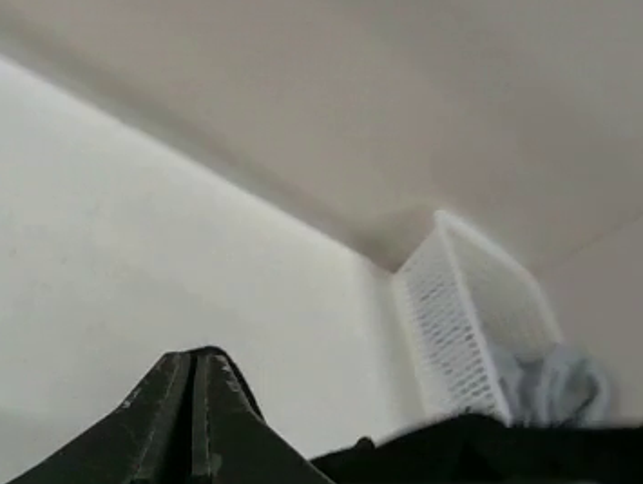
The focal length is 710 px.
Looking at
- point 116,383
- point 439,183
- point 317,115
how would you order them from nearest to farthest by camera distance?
point 116,383 → point 317,115 → point 439,183

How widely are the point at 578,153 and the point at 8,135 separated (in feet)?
2.102

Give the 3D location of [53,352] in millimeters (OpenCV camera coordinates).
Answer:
(-189, 78, 476)

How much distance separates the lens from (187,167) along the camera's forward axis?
73.0cm

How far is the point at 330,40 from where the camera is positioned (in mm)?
700

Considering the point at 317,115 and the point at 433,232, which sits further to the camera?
the point at 433,232

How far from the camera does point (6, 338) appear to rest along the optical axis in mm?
452

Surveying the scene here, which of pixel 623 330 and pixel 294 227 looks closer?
pixel 294 227

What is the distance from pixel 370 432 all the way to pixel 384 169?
0.309 meters

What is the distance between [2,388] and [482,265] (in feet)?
2.304

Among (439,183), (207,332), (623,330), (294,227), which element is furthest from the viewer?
(623,330)

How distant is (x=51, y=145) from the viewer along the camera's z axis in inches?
23.26

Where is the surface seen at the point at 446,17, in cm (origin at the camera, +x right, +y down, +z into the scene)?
(11.4, -21.0, 70.3)

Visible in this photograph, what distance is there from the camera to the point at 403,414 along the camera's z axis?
0.781 metres

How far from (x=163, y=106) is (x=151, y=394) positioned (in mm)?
650

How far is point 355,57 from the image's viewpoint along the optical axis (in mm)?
721

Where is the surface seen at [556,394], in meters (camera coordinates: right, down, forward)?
(0.291, 0.191, 0.921)

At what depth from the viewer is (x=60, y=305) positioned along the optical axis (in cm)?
50.3

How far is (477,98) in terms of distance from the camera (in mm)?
789

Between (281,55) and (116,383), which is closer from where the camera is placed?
(116,383)

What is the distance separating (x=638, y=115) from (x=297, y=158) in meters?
0.376

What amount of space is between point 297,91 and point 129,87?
0.563ft

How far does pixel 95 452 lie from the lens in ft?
0.283
